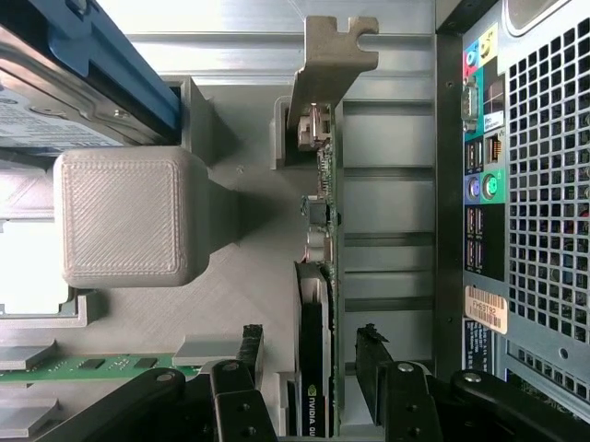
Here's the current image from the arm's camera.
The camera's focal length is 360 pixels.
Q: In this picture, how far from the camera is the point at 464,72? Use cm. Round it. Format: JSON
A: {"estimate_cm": 20}
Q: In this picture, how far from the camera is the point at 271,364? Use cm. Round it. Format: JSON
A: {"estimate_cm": 22}
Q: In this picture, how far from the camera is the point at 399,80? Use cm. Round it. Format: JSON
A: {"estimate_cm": 22}
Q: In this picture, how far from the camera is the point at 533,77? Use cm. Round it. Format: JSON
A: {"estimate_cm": 15}
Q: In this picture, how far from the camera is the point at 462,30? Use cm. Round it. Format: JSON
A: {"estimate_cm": 20}
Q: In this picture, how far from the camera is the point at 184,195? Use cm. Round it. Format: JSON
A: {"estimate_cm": 7}
